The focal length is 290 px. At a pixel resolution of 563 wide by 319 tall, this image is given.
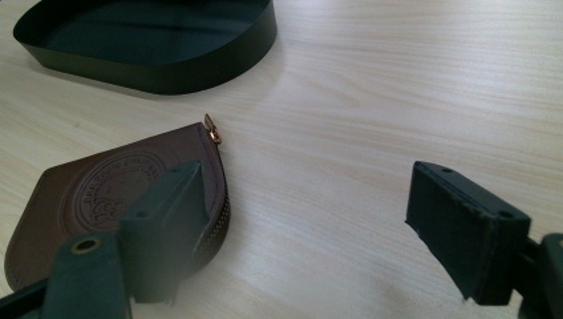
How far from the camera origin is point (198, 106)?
222 millimetres

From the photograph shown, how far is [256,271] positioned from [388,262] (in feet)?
0.21

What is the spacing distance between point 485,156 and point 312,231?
0.11 m

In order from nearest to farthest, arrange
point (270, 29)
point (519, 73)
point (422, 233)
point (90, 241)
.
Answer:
point (90, 241), point (422, 233), point (519, 73), point (270, 29)

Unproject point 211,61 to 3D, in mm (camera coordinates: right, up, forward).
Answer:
(-52, 73, 217)

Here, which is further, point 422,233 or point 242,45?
point 242,45

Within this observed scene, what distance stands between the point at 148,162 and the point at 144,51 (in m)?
0.18

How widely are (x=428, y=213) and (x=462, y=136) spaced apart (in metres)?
0.11

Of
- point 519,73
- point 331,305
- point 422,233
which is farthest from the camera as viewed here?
point 519,73

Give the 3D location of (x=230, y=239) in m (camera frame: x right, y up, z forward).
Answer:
(-0.027, -0.043, 0.155)

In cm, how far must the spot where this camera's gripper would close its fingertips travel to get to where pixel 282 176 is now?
6.2

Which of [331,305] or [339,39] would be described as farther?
[339,39]

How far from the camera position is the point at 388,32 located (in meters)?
0.24

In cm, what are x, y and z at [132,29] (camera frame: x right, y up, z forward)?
(-16.4, 14.2, 31.5)

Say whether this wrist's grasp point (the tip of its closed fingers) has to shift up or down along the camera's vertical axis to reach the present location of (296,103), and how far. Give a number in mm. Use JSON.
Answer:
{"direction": "up", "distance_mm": 47}

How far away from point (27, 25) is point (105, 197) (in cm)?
30.5

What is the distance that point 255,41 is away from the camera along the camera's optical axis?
232 mm

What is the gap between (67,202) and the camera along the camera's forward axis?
150 millimetres

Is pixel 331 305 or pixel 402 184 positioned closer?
pixel 331 305

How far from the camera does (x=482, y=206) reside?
0.07 meters

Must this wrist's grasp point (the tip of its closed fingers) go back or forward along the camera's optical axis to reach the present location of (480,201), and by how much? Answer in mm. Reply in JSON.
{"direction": "back", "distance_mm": 43}

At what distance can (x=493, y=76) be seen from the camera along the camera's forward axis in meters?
0.20

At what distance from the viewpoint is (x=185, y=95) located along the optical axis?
23.3cm

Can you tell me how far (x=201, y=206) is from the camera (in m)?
0.09

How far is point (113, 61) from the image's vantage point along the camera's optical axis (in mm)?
228

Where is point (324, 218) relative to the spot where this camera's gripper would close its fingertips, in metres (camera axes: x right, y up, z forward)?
(0.014, -0.025, 0.041)

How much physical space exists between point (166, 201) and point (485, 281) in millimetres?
78
